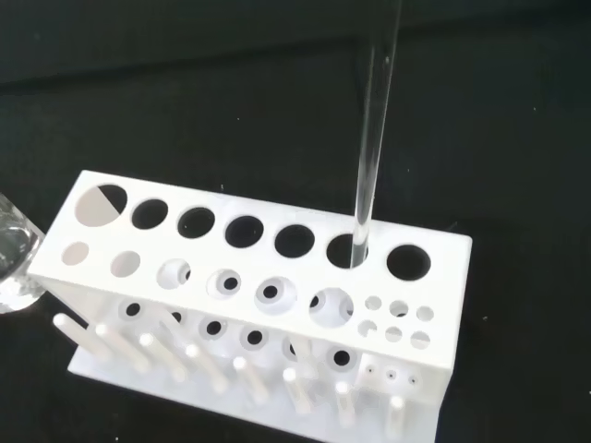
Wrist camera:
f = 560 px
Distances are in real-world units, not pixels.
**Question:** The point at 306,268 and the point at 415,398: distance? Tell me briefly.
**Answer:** The distance is about 0.101 metres.

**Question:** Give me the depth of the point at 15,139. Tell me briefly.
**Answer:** 0.479 metres or so.

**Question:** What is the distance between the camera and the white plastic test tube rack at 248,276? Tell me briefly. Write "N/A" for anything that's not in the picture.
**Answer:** I'd say 0.288 metres.

